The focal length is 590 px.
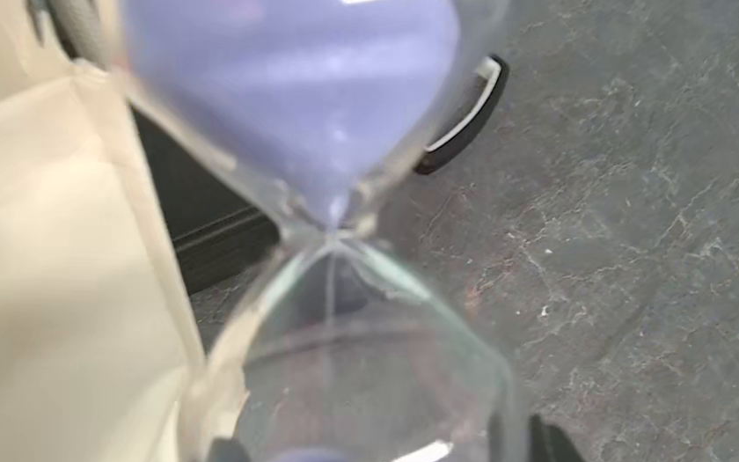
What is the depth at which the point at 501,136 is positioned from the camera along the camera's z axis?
0.568 meters

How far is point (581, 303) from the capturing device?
49.3 centimetres

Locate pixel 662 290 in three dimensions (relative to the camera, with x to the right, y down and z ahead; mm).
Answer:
(241, 49, 509)

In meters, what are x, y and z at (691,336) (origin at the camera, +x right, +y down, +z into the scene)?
(0.257, 0.082, 0.492)

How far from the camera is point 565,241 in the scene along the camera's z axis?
52.0cm

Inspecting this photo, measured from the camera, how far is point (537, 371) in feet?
1.475

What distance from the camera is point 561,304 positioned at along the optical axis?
489 millimetres

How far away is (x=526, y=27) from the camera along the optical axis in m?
0.637

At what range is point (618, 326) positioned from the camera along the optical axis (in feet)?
1.597

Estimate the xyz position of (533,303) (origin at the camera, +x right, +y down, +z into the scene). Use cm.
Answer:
(13.0, 5.7, 48.5)

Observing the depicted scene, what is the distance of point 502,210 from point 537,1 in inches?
9.76

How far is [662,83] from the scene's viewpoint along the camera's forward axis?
24.74 inches

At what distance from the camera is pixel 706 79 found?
64.2cm

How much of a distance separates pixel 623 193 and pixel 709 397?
179 mm
